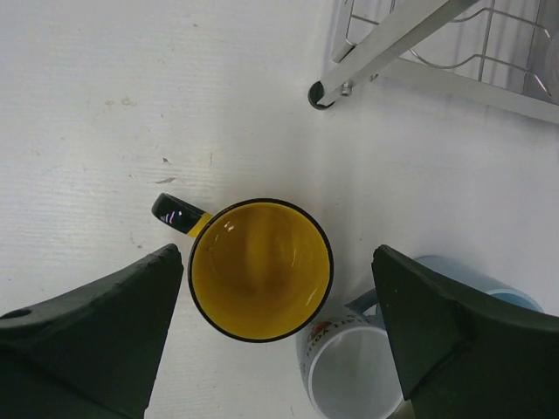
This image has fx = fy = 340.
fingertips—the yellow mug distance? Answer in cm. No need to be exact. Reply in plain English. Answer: Something like 14 cm.
